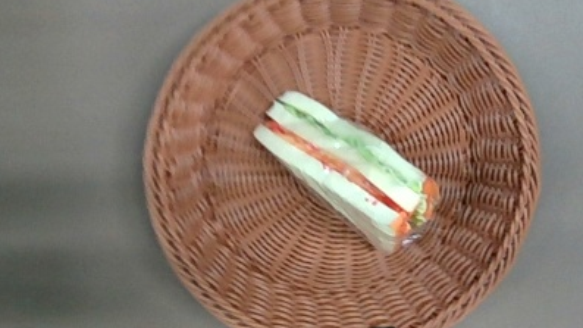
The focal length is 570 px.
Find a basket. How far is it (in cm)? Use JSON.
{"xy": [228, 230], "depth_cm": 47.2}
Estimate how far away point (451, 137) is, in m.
0.458
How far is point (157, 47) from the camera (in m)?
0.460
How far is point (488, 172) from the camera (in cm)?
45.1
